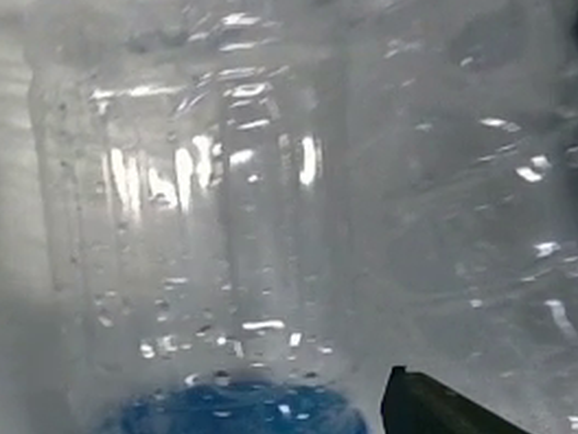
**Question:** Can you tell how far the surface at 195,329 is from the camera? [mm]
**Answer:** 174 millimetres.

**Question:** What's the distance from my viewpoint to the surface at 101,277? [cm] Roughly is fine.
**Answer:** 18 centimetres.

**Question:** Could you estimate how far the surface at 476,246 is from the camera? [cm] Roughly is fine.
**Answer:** 19 centimetres.

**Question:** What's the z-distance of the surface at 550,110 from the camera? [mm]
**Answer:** 183 millimetres.

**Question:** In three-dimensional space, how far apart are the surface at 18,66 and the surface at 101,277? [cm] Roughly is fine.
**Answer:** 5 centimetres.

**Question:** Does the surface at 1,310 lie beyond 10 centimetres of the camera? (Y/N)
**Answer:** Y.

